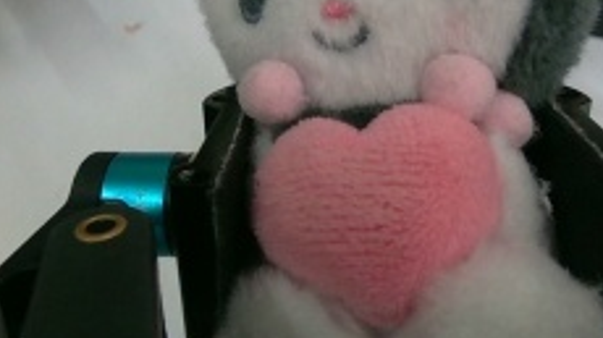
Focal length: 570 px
In the real world, how wide is the pink heart @ (378, 197)? About 3 centimeters.
How far does the pink heart @ (378, 197) lie from the point of view of this shot? About 7 centimeters.
